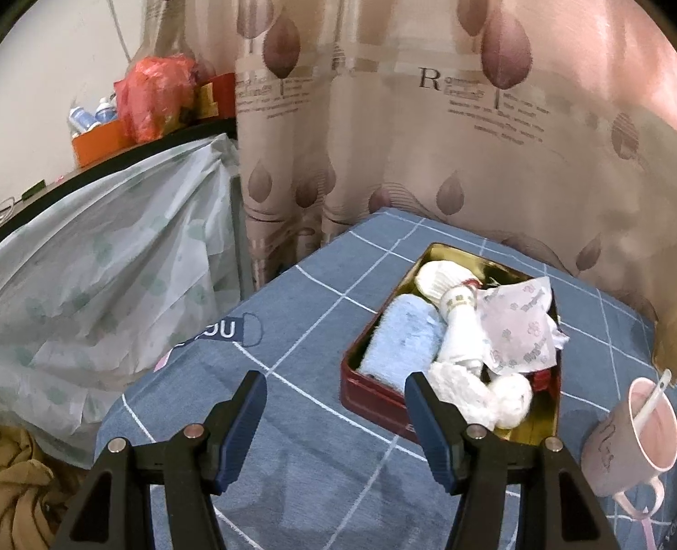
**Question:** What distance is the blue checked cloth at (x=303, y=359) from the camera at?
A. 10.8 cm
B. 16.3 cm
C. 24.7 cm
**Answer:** C

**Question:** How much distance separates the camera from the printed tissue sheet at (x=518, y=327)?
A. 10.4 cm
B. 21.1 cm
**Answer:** B

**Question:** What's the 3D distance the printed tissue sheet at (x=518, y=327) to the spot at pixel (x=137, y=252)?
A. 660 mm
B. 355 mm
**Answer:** A

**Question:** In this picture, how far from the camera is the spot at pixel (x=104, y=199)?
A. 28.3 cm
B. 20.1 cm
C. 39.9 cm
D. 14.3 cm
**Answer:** C

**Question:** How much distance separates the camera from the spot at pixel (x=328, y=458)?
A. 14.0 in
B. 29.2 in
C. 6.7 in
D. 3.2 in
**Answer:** C

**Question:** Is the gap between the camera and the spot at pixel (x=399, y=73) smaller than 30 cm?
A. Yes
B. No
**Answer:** B

